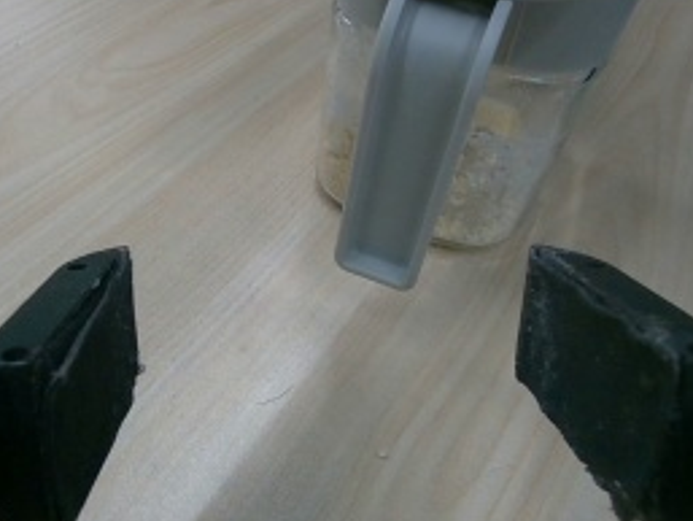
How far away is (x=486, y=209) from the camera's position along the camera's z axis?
0.177 m

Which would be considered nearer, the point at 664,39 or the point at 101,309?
the point at 101,309

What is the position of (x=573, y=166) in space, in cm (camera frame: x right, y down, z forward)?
(8.4, -3.5, 22.7)

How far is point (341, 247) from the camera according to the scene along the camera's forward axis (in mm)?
150

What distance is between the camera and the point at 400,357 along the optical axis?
167mm

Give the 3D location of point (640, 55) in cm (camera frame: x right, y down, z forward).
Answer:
(13.6, -9.6, 28.4)

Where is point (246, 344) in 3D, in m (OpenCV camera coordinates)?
(-0.028, 0.023, 0.163)

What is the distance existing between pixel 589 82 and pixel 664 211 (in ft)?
0.281

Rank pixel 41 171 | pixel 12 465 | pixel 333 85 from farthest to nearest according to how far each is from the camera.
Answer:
pixel 41 171 > pixel 333 85 > pixel 12 465

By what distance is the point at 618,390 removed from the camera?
0.079 metres

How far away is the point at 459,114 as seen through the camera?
12.0cm

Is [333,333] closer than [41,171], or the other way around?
[333,333]

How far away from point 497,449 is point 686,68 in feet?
0.712

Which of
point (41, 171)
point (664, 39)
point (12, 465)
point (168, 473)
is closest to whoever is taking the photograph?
point (12, 465)

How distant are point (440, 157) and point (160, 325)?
0.091 meters

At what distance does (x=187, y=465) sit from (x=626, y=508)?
9.8cm

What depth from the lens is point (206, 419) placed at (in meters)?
0.148

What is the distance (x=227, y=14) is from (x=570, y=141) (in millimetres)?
164

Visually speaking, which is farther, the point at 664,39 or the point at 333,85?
the point at 664,39

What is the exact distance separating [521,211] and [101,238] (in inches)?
5.20

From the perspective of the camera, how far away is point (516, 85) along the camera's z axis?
0.143 m

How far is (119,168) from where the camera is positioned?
0.200 meters

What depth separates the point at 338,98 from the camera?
0.555ft
